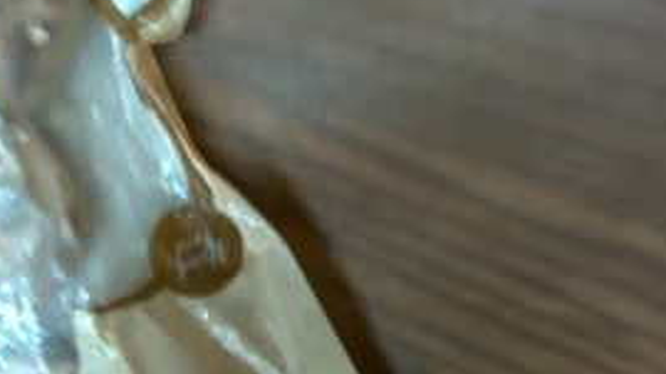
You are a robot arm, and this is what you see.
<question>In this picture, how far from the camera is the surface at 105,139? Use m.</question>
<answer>0.187 metres</answer>
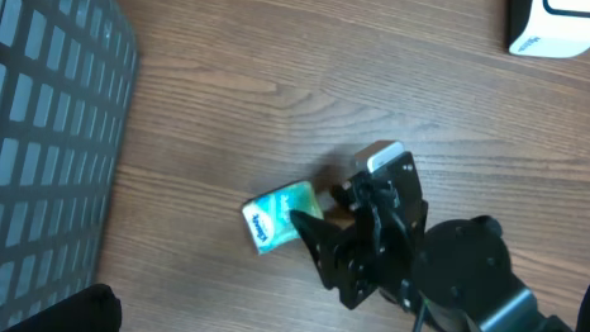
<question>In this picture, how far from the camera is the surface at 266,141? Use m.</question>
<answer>0.453 metres</answer>
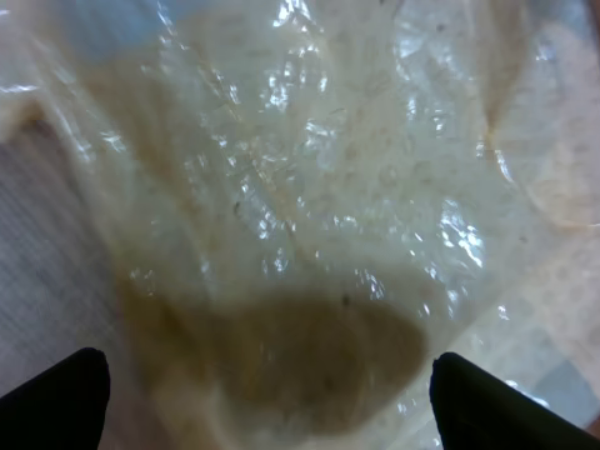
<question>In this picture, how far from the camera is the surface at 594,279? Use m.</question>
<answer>0.158 metres</answer>
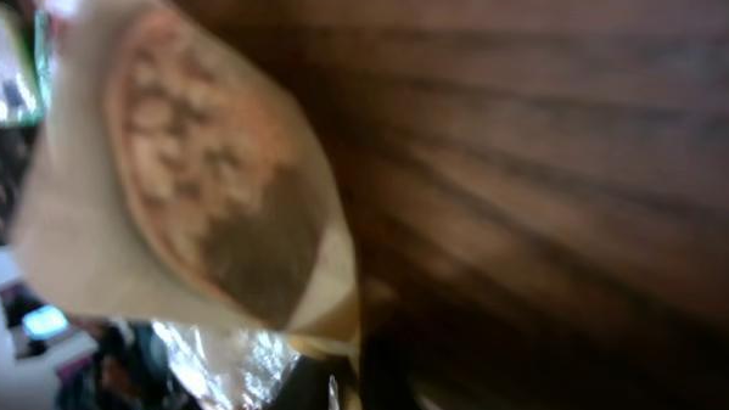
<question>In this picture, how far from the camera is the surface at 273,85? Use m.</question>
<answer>0.080 metres</answer>
